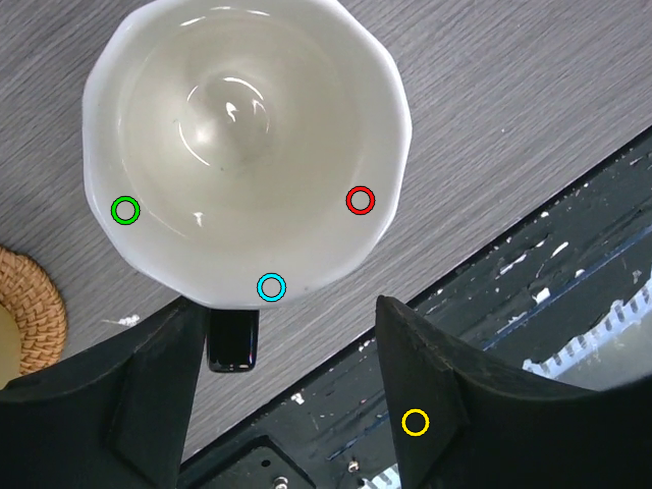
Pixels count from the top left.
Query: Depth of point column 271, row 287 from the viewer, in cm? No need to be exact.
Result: 12
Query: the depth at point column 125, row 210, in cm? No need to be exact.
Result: 11
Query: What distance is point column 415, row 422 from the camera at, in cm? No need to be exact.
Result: 10
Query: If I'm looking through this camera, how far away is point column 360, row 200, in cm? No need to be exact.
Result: 12
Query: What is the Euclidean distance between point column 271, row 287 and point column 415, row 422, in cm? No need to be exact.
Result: 5
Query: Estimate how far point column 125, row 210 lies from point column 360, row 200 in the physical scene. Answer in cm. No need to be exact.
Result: 6
